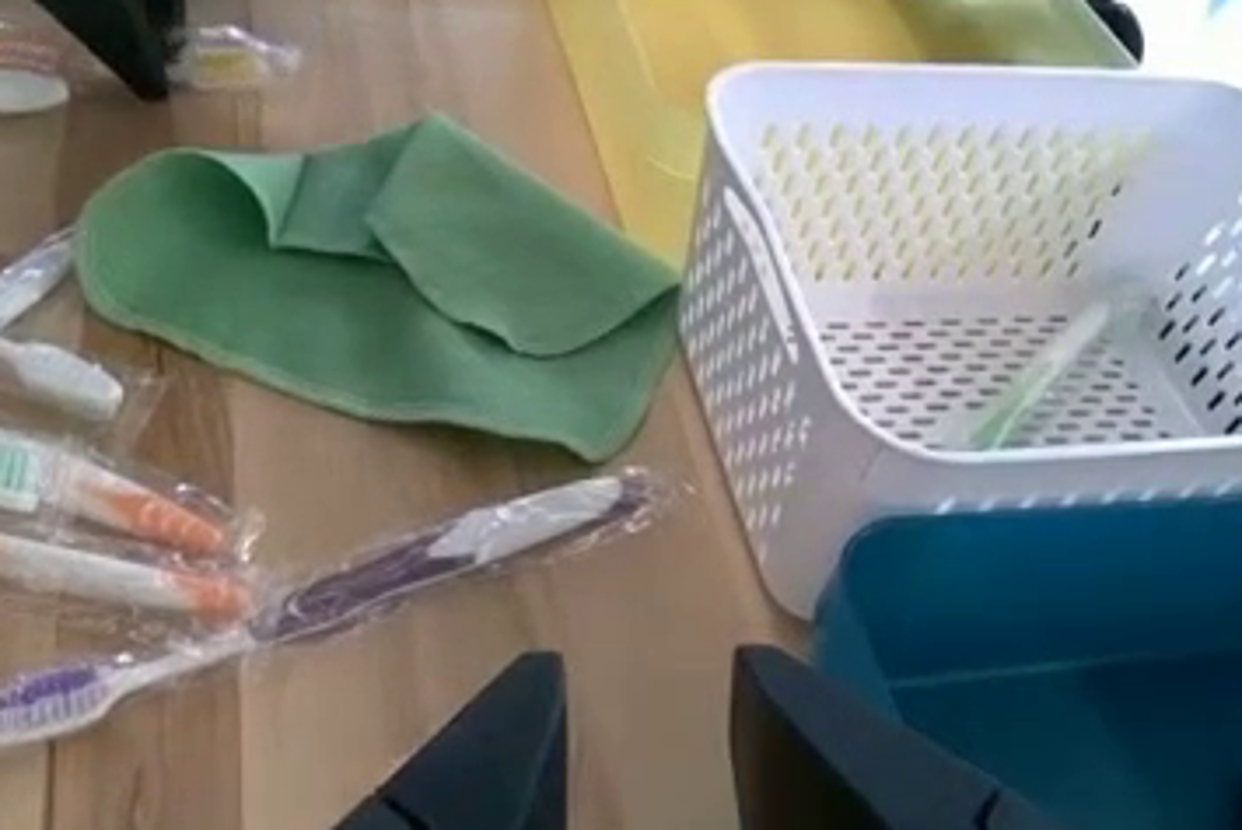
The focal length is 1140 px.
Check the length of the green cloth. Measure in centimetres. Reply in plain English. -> It comes to about 17.3 centimeters.
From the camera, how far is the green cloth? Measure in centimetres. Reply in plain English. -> 36.3 centimeters or so.
